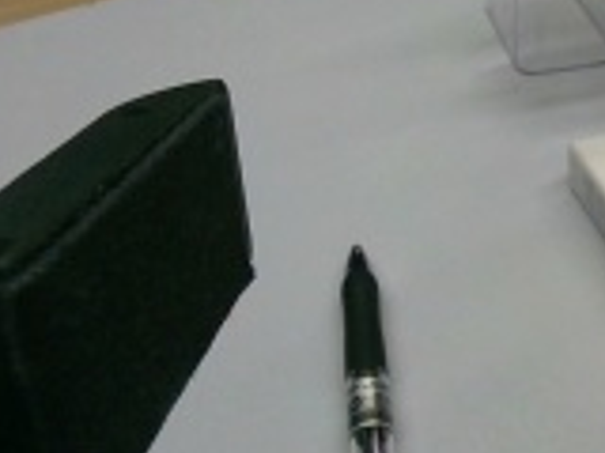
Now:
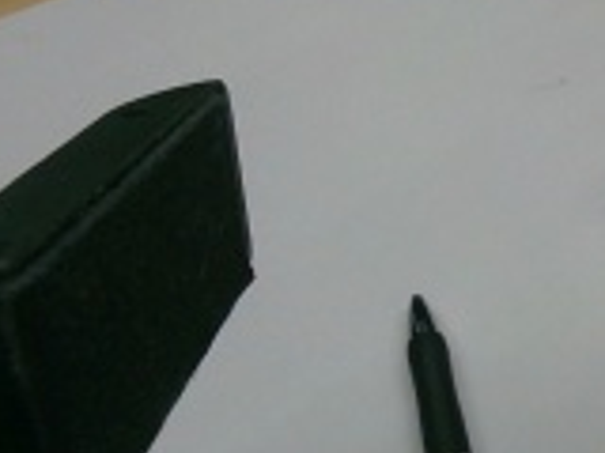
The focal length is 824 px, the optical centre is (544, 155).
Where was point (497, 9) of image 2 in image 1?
[464, 31]
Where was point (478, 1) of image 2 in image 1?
[448, 24]
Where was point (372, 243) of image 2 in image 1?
[325, 209]
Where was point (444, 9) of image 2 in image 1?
[417, 29]
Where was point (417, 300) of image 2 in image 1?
[357, 248]
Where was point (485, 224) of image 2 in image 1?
[429, 197]
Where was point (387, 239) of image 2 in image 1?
[339, 206]
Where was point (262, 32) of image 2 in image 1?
[251, 42]
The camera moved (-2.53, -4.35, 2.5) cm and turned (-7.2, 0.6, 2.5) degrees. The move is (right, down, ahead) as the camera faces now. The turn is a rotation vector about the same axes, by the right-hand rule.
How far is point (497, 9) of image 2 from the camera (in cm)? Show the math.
Same point in image 1: (464, 31)
Lens distortion: small
Corrected for the turn = (464, 31) rotated by (7.2, -0.6, -2.5) degrees = (445, -74)
Disparity in y = -74 - 9 = -83 px
Pixels from centre = -74 - 155 = -229 px
Depth = (focal length * move down - pixels from centre * move ahead) / disparity = (824 * (-4.35) - (-229) * 2.5) / (-83) = (-3584.4 - (-572.5)) / (-83) = -3011.9 / (-83) = 36.3 cm
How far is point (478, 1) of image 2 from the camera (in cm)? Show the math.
Same point in image 1: (448, 24)
Lens distortion: small
Corrected for the turn = (448, 24) rotated by (7.2, -0.6, -2.5) degrees = (428, -80)
Disparity in y = -80 - 1 = -81 px
Pixels from centre = -80 - 155 = -235 px
Depth = (focal length * move down - pixels from centre * move ahead) / disparity = (824 * (-4.35) - (-235) * 2.5) / (-81) = (-3584.4 - (-587.5)) / (-81) = -2996.9 / (-81) = 37.0 cm
